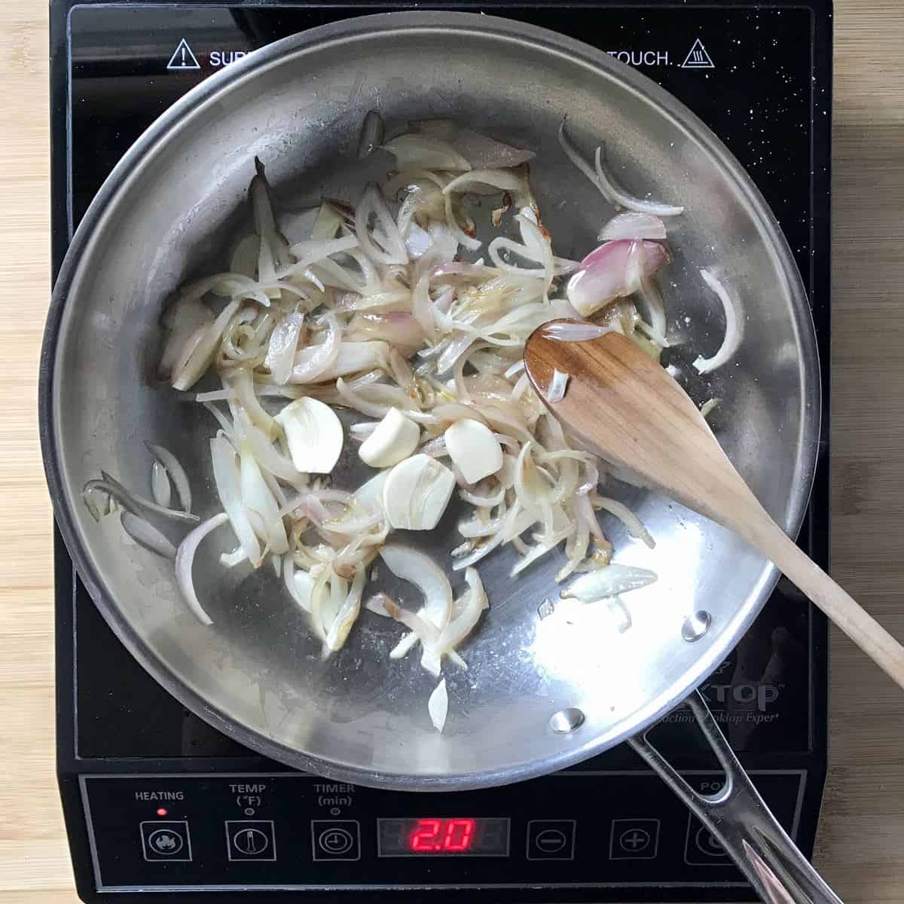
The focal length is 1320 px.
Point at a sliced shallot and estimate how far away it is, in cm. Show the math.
Position in the image: (189, 560)
Edge pixels: (193, 613), (202, 523)
Size in the image = sqrt((202 - 193)**2 + (613 - 523)**2) = 90 px
Physical size ~ 3.5 cm
Distance from the camera = focal length * physical size / size in the image = 1320 * 3.5 / 90 = 51.3 cm
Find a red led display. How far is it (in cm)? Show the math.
Position in the image: (443, 836)
Edge pixels: (377, 836), (508, 836)
Size in the image = 508 - 377 = 131 px
Physical size ~ 5.0 cm
Distance from the camera = focal length * physical size / size in the image = 1320 * 5.0 / 131 = 50.4 cm
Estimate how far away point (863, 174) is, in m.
0.520
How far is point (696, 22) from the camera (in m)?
0.490
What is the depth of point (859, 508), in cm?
52.3
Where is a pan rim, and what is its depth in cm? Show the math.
Position in the image: (250, 71)
Edge pixels: (370, 782), (451, 12)
Size in the image = sqrt((451 - 370)**2 + (782 - 12)**2) = 774 px
Physical size ~ 26.8 cm
Distance from the camera = focal length * physical size / size in the image = 1320 * 26.8 / 774 = 45.7 cm
